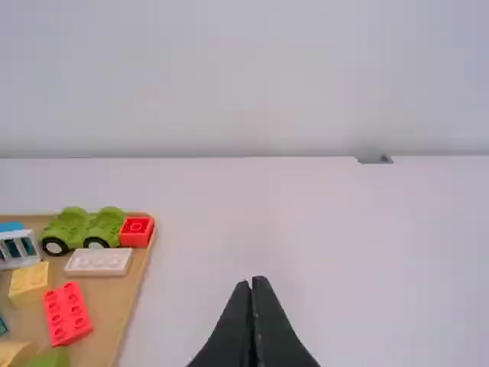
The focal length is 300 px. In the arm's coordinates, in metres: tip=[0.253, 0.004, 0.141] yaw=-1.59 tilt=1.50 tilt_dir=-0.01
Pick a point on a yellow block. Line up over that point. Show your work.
Yellow block: pixel (30, 281)
Spot straight below the gripper: below the picture
Error right in the picture ≈ -0.222 m
Error up in the picture ≈ 0.143 m
Picture right, in the arm's axes = (cos(yaw), sin(yaw)) = (cos(-1.59), sin(-1.59)) = (-0.019, -1.000)
Picture up, in the arm's axes = (-sin(yaw), cos(yaw)) = (1.000, -0.019)
Move = error right × picture right + error up × picture up = -0.222 × (-0.019, -1.000) + 0.143 × (1.000, -0.019) = (0.147, 0.219) m
Target = tip + move = (0.253, 0.004) + (0.147, 0.219) = (0.400, 0.223) m
Distance to move = √(0.147² + 0.219²) = 0.264 m
Lined up before the move (within 0.02 m)? 0.264 ≥ 0.02, so no
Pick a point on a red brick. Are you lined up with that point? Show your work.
Red brick: pixel (69, 313)
Spot straight below the gripper: below the picture
Error right in the picture ≈ -0.171 m
Error up in the picture ≈ 0.114 m
Picture right, in the arm's axes = (cos(yaw), sin(yaw)) = (cos(-1.59), sin(-1.59)) = (-0.019, -1.000)
Picture up, in the arm's axes = (-sin(yaw), cos(yaw)) = (1.000, -0.019)
Move = error right × picture right + error up × picture up = -0.171 × (-0.019, -1.000) + 0.114 × (1.000, -0.019) = (0.117, 0.169) m
Target = tip + move = (0.253, 0.004) + (0.117, 0.169) = (0.370, 0.173) m
Distance to move = √(0.117² + 0.169²) = 0.206 m
Lined up (within 0.02 m)? 0.206 ≥ 0.02, so no
